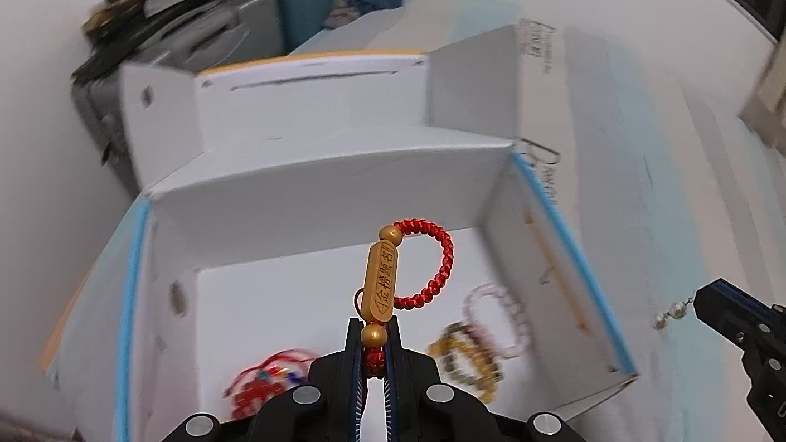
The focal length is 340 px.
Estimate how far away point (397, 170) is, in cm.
29.4
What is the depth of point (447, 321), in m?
0.32
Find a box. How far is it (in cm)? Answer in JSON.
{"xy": [273, 170], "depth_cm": 26.4}
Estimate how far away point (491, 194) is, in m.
0.34
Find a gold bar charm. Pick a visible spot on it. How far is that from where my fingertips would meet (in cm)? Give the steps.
Where the fingertips would meet: at (370, 338), depth ≈ 13.1 cm
Gold bar charm: at (375, 309), depth ≈ 10.6 cm
Ahead = object depth - fingertip depth = 10.6 - 13.1 = -2.5 cm
Right of the fingertips ≈ 0.1 cm
Down from the fingertips ≈ -1.6 cm
Total distance = √(ahead² + right² + down²) = √((-2.5)² + 0.1² + (-1.6)²) = 3.0 cm
